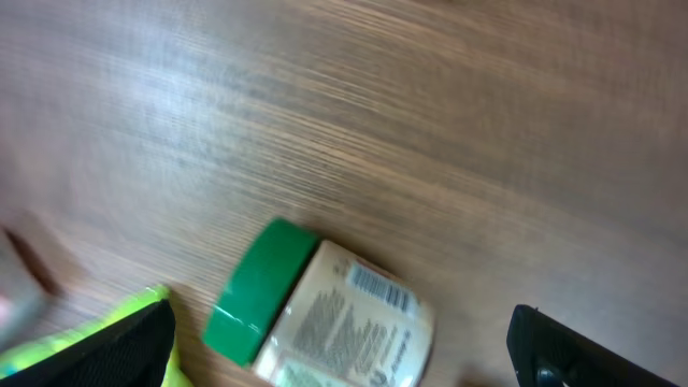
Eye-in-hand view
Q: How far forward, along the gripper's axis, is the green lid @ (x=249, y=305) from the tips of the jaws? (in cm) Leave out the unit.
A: 2.9
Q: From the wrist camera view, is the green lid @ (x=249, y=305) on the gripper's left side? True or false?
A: true
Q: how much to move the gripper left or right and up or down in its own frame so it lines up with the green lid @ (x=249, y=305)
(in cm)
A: left: 3.4, then down: 2.1
